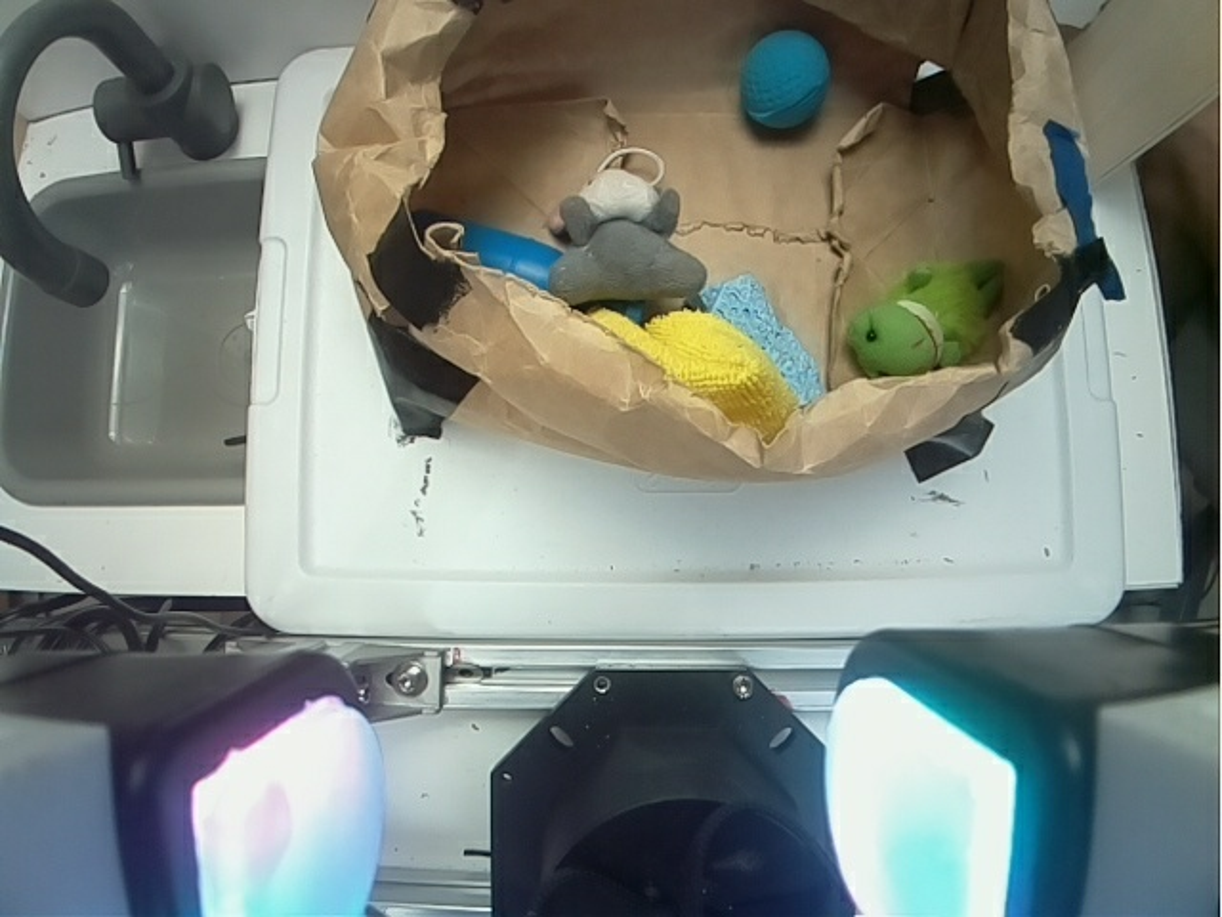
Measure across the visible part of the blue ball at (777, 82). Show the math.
Physical span ≈ 3.9 cm
Endpoints: (739, 82), (829, 82)
Span in the image = 829 − 739 = 90 px
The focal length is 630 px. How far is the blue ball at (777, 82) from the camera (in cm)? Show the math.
Depth = focal length × physical span / span in the image = 630 × 3.9 / 90 = 27.3 cm
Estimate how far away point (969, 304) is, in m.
0.25
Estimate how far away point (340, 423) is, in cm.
29.0
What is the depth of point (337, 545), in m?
0.28
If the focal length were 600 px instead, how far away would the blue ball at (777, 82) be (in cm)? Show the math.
Depth = focal length × physical span / span in the image = 600 × 3.9 / 90 = 26.0 cm
